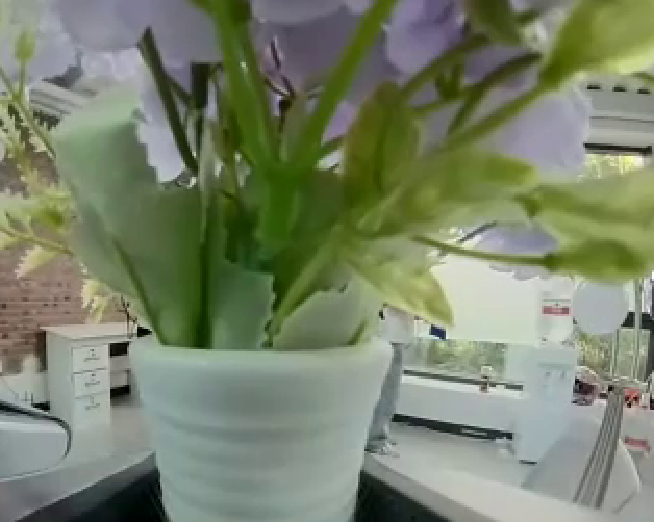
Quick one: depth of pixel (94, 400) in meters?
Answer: Roughly 1.74 m from the viewpoint.
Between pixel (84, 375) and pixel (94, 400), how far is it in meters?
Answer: approx 0.22 m
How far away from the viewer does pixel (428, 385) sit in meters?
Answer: Roughly 2.51 m.
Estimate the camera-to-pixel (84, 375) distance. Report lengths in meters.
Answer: Close to 1.69 m.
